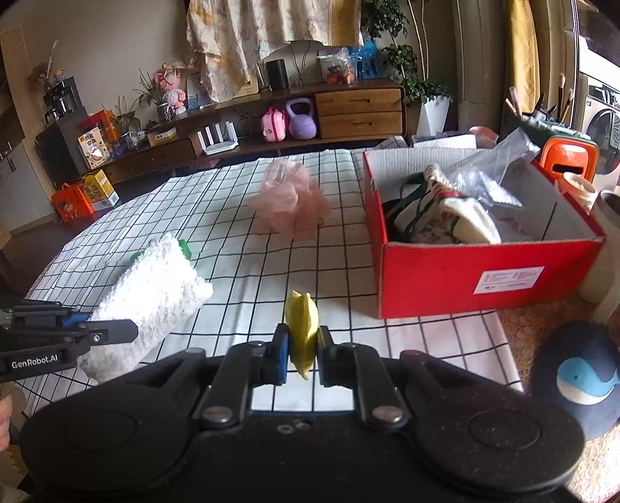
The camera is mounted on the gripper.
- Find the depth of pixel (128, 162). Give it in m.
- about 1.732 metres
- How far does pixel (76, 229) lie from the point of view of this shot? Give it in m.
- about 1.778 metres
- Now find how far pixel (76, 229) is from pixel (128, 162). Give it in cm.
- about 72.7 centimetres
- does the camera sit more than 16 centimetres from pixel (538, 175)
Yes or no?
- yes
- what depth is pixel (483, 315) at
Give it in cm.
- about 27.0 centimetres
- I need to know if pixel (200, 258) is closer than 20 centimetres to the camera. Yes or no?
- no
